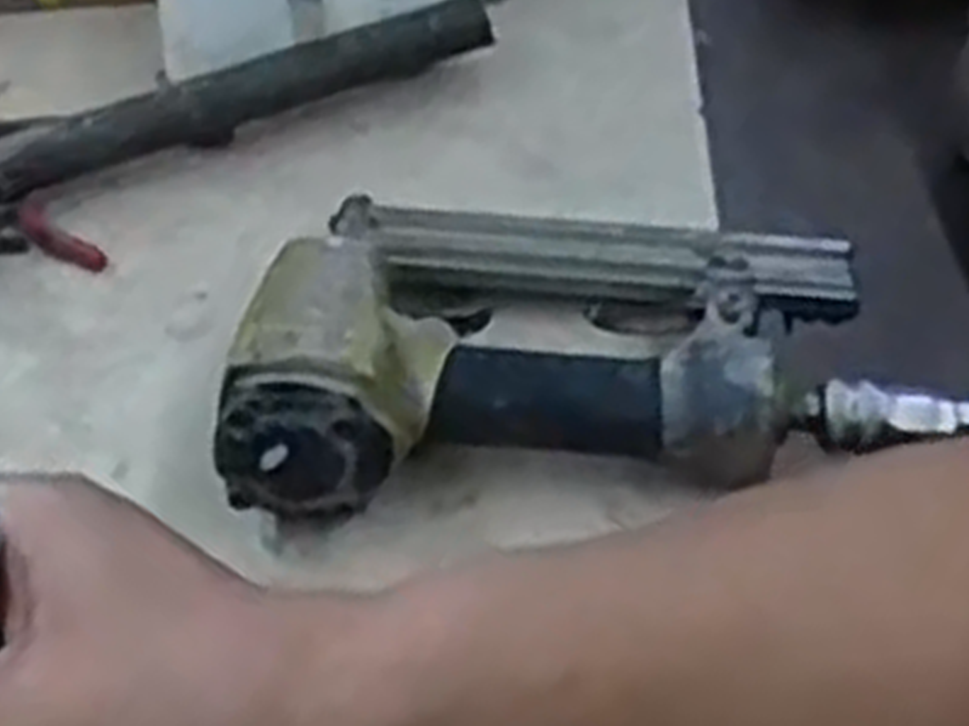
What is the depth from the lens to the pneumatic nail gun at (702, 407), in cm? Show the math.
Opposite edges: (214, 471), (968, 407)
True span across the line of sight ≈ 29.8 cm
Span in pixels = √((968 − 214)² + (471 − 407)²) = 757 px
Focal length ≈ 1630 px
Distance = focal length × true span ÷ span in pixels = 1630 × 29.8 ÷ 757 = 64.2 cm
